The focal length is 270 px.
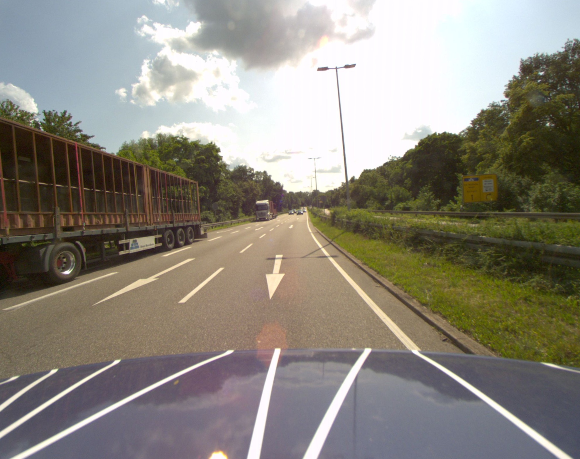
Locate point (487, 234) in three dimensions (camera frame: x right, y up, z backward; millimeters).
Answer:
(3978, -84, -5617)

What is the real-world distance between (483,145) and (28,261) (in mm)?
42671

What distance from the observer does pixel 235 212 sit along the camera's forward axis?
55.3 meters

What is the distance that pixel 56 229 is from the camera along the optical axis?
653 centimetres

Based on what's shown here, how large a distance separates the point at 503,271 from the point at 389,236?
480cm

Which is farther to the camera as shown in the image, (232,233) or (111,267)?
(232,233)

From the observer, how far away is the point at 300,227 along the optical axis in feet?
86.0

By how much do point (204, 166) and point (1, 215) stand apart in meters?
34.4

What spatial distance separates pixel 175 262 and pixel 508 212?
81.8ft

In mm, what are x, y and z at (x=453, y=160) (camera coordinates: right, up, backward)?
(34639, 14863, -58121)

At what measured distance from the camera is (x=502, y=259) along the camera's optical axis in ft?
16.4

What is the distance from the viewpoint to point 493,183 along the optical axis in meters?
22.4

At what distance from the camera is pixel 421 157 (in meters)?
60.0

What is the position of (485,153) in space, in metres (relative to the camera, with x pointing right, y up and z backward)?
(29.23, 11.49, -41.15)

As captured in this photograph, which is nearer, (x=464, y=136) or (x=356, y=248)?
(x=356, y=248)

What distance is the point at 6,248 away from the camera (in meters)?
5.35

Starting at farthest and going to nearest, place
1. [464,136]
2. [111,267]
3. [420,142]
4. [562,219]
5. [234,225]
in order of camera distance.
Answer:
[420,142], [464,136], [234,225], [562,219], [111,267]

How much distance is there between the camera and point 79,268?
7.26 m

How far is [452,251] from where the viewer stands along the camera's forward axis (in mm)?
6380

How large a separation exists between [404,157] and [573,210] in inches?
2591

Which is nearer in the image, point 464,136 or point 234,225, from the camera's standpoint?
point 234,225

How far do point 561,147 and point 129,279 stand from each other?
116 feet

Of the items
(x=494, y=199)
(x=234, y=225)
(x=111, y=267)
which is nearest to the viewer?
(x=111, y=267)
